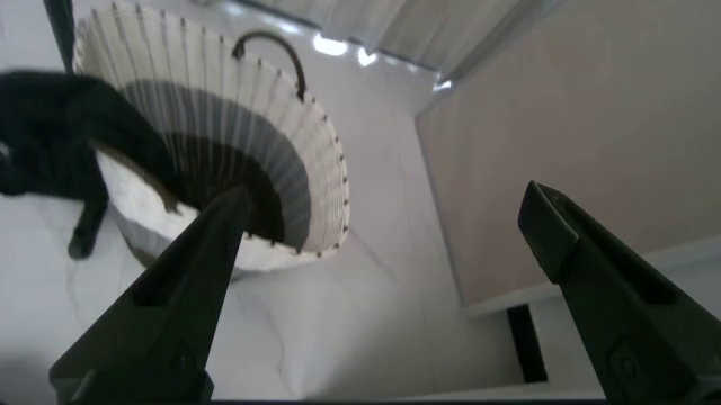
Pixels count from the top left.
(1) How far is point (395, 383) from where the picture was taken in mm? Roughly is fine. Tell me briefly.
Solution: Depth: 1011 mm.
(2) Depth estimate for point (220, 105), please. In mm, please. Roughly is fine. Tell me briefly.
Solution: About 765 mm.
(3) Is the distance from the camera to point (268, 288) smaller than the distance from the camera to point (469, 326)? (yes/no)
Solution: yes
